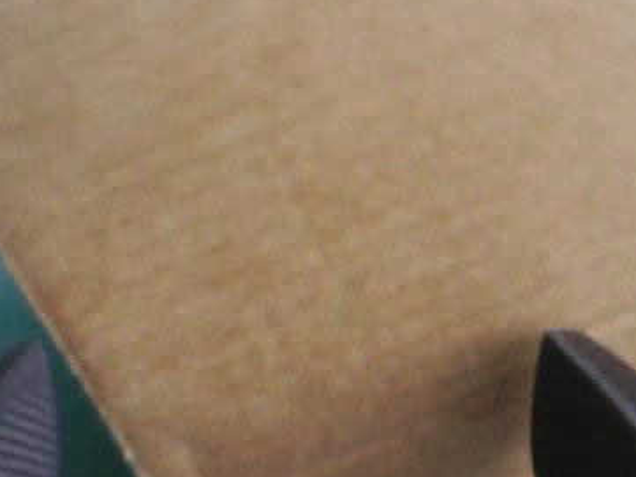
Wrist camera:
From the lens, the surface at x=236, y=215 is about 12cm away.
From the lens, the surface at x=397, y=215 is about 12cm away.
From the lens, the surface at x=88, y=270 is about 12cm away.
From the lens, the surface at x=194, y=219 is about 12cm away.
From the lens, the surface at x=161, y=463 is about 13cm away.
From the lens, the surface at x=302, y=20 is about 11cm away.
